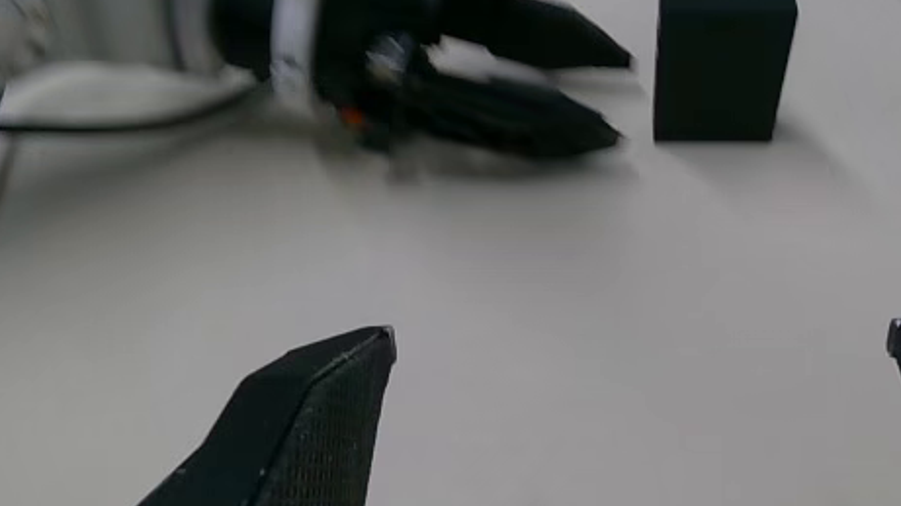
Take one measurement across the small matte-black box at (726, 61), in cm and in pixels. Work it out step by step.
True span ≈ 4.4 cm
Edge pixels: (657, 61), (786, 61)
Apparent span = 786 − 657 = 129 px
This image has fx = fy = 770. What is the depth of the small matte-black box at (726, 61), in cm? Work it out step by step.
Distance from the camera = focal length × true span / apparent span = 770 × 4.4 / 129 = 26.3 cm
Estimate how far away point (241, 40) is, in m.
0.26
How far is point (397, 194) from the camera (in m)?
0.27
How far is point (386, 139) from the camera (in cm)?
27.2
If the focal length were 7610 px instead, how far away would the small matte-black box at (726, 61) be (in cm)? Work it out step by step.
Distance from the camera = focal length × true span / apparent span = 7610 × 4.4 / 129 = 259.6 cm
